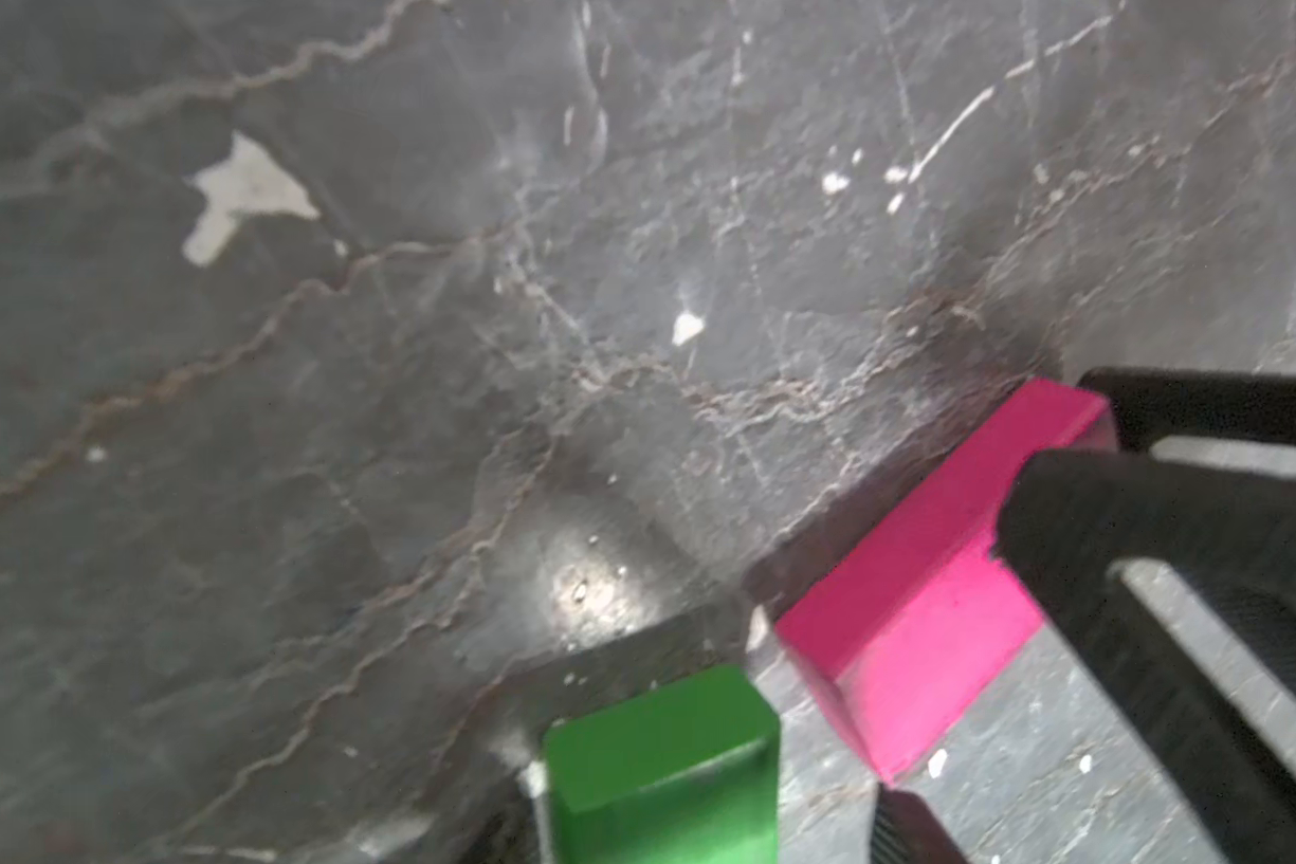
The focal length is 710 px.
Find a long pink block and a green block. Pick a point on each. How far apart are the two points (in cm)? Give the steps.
Long pink block: at (913, 623), depth ≈ 9.9 cm
Green block: at (667, 765), depth ≈ 8.4 cm
Gap in the image plane ≈ 3.6 cm
Depth gap = 9.9 − 8.4 = 1.5 cm
Total distance = √(gap in the image plane² + depth gap²) = √(3.6² + 1.5²) = 3.9 cm
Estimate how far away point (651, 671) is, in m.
0.095
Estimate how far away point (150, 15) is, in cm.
5.4
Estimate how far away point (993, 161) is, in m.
0.100
